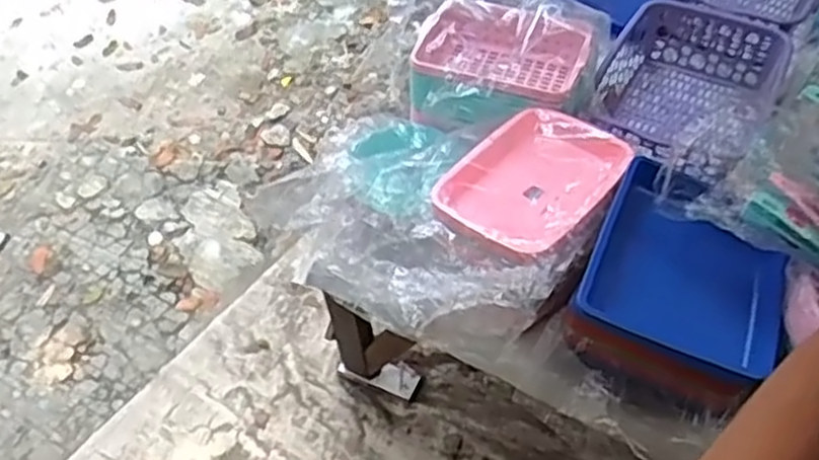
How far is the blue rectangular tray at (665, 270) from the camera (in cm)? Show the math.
Endpoints: (597, 236), (782, 318)
Actual size ≈ 28.8 cm
Apparent size = √((782 - 597)² + (318 - 236)²) = 202 px
Focal length ≈ 780 px
Depth = focal length · actual size / apparent size = 780 · 28.8 / 202 = 111.2 cm
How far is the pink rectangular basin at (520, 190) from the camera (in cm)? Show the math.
Endpoints: (471, 235), (584, 121)
Actual size ≈ 26.1 cm
Apparent size = √((584 - 471)² + (235 - 121)²) = 161 px
Depth = focal length · actual size / apparent size = 780 · 26.1 / 161 = 126.4 cm
